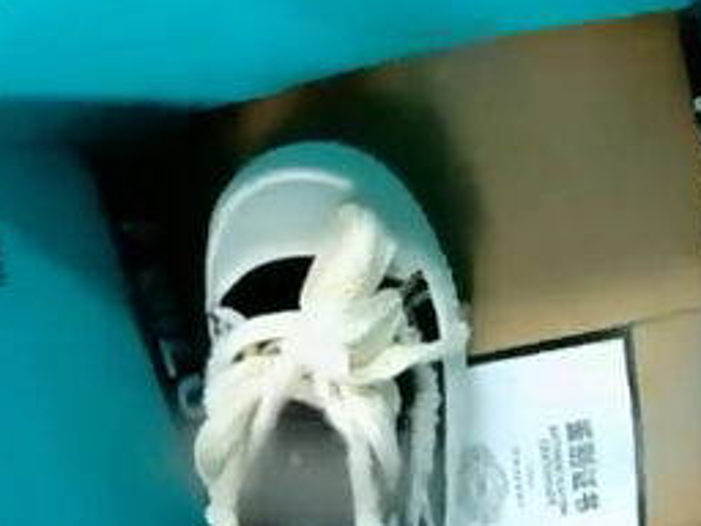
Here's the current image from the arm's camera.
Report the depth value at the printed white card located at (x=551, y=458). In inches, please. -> 9.7 inches
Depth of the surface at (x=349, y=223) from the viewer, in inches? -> 7.5 inches
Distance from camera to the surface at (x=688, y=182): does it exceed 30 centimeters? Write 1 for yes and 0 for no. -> 0
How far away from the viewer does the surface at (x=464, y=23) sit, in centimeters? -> 21.7 centimeters
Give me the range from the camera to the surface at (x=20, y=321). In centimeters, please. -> 16.8 centimeters
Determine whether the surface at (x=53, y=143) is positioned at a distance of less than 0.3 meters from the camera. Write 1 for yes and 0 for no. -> 1
